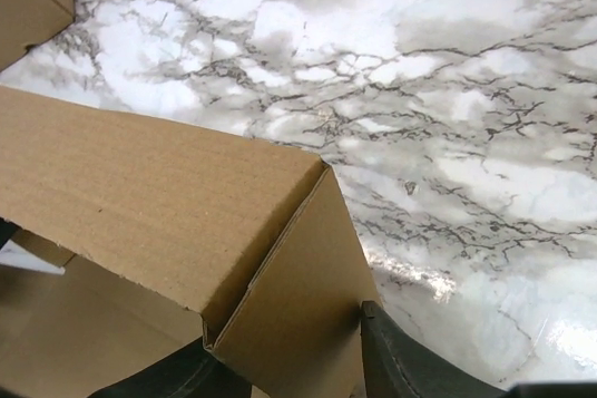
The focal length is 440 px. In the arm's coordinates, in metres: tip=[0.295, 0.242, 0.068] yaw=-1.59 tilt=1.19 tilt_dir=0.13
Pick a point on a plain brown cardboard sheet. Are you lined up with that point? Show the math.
Plain brown cardboard sheet: at (225, 227)
Spot straight below the gripper: (308, 313)
Offset right in the picture ≈ 0.007 m (measured in the arm's xy plane; from this camera angle, the point appears left of the landing spot)
Offset up in the picture ≈ 0.009 m
Picture right, in the arm's axes = (cos(yaw), sin(yaw)) = (cos(-1.59), sin(-1.59)) = (-0.019, -1.000)
Picture up, in the arm's axes = (-sin(yaw), cos(yaw)) = (1.000, -0.019)
Move = offset right · picture right + offset up · picture up = 0.007 · (-0.019, -1.000) + 0.009 · (1.000, -0.019) = (0.009, -0.007) m
New position = tip + move = (0.295, 0.242) + (0.009, -0.007) = (0.304, 0.235) m
Distance to move = √(0.009² + (-0.007)²) = 0.011 m
Lined up (within 0.02 m)? 0.011 < 0.02, so yes
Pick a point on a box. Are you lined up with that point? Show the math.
Box: at (9, 18)
Spot straight below the gripper: (308, 313)
Offset right in the picture ≈ -0.238 m
Offset up in the picture ≈ 0.229 m
Picture right, in the arm's axes = (cos(yaw), sin(yaw)) = (cos(-1.59), sin(-1.59)) = (-0.019, -1.000)
Picture up, in the arm's axes = (-sin(yaw), cos(yaw)) = (1.000, -0.019)
Move = offset right · picture right + offset up · picture up = -0.238 · (-0.019, -1.000) + 0.229 · (1.000, -0.019) = (0.234, 0.234) m
New position = tip + move = (0.295, 0.242) + (0.234, 0.234) = (0.529, 0.476) m
Distance to move = √(0.234² + 0.234²) = 0.331 m
Lined up (within 0.02 m)? 0.331 ≥ 0.02, so no
